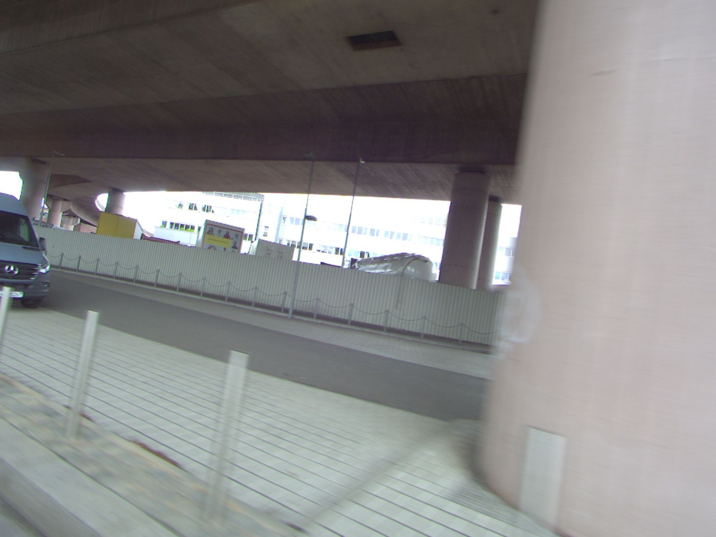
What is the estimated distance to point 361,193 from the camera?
109 feet

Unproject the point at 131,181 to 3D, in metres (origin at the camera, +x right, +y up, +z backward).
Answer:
(-23.76, 8.73, -45.49)

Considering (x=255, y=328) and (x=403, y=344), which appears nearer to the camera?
(x=255, y=328)

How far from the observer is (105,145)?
125 ft

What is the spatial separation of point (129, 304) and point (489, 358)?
40.4 feet

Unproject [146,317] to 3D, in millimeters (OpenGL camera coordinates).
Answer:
(-5554, -1243, -11289)

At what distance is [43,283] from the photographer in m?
9.30

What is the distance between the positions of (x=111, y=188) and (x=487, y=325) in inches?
1882

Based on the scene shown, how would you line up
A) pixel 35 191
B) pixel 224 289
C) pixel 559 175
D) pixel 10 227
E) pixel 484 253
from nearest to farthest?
pixel 559 175 → pixel 10 227 → pixel 224 289 → pixel 484 253 → pixel 35 191

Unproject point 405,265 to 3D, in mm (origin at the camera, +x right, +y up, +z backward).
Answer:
(2577, 131, -24525)

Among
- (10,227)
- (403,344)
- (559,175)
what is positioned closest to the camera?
(559,175)

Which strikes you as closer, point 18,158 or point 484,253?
point 484,253

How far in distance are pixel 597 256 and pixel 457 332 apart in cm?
1944

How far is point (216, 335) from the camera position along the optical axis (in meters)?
10.1

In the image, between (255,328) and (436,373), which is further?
(255,328)

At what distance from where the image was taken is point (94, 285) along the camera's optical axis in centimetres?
1890

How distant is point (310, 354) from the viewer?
373 inches

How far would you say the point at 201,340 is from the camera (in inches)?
357

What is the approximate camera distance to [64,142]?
41.0m

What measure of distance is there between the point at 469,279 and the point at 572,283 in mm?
20376

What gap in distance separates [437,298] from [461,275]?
195 centimetres

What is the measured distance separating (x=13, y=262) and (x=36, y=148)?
145ft

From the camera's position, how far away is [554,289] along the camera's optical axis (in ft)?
10.6
